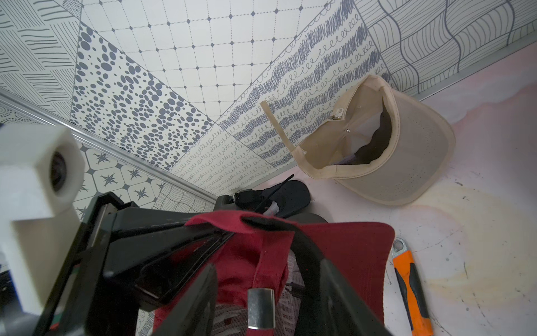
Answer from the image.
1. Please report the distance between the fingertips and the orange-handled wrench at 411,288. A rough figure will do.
11 inches away.
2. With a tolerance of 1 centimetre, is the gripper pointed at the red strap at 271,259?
No
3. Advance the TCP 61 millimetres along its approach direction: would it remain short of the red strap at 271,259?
No
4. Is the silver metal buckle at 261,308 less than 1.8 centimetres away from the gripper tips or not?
No
